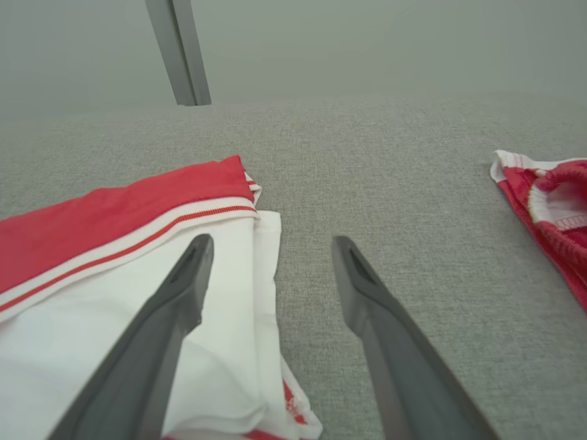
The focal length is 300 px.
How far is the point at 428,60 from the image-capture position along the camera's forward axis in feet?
1.88

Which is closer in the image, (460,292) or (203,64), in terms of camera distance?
(460,292)

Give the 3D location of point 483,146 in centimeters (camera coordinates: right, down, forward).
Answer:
(14.9, -5.8, 25.2)

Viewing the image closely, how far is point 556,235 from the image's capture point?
0.527 ft

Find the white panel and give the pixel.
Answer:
[115, 318]

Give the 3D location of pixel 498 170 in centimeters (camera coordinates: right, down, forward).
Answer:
(14.1, -3.5, 22.2)

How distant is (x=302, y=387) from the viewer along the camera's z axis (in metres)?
0.13

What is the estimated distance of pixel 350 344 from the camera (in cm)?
14.0

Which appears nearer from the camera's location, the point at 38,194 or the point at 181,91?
the point at 38,194

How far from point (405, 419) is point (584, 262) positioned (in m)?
0.15

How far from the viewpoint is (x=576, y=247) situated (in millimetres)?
153

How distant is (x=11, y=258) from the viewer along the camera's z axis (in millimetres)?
158

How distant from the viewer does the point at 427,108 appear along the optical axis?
0.31 m

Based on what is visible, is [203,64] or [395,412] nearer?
[395,412]

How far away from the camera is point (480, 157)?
0.786 ft

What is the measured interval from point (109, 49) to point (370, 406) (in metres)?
0.69

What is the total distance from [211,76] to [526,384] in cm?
62.8

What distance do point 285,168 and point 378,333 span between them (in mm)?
169
